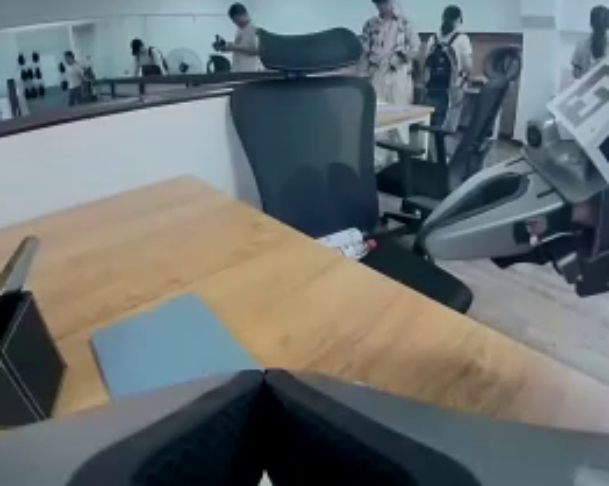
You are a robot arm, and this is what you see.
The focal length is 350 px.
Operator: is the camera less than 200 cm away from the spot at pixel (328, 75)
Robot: Yes.
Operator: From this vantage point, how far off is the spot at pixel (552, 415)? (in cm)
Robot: 32.2
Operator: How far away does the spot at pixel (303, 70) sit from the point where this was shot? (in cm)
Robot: 99.8
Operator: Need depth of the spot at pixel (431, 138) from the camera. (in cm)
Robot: 207.4
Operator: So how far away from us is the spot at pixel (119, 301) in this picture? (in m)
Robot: 0.472
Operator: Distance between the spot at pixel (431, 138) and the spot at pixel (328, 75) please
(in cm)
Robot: 122.0
